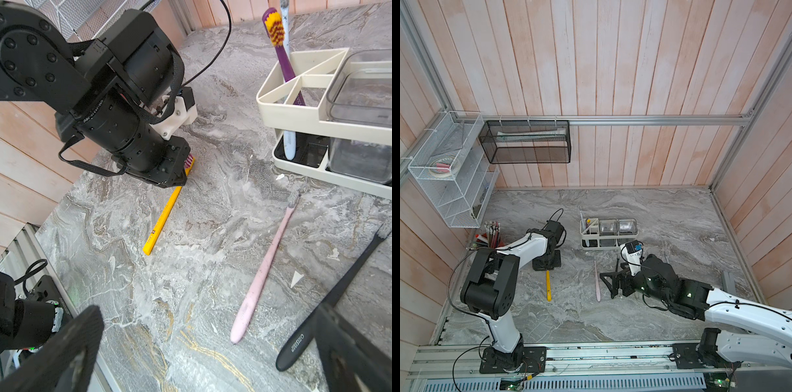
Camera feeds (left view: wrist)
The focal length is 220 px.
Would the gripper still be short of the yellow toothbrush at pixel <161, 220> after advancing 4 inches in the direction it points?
yes
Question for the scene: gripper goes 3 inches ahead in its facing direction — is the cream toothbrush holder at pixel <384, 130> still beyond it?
yes
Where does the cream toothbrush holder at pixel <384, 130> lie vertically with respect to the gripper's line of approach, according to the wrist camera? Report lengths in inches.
1.9 inches up
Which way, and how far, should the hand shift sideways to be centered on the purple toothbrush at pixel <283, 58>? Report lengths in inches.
2.9 inches to the right
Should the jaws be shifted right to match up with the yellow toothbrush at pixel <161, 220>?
no
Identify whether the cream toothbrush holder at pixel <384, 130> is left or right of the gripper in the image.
right
